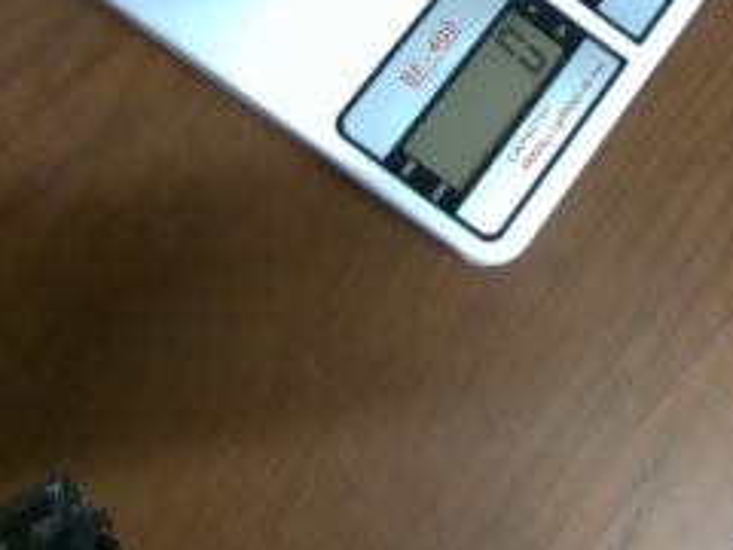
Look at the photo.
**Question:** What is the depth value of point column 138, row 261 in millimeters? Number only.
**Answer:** 299

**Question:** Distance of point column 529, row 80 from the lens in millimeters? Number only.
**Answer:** 277

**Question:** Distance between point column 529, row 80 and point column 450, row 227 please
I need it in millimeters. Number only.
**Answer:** 48

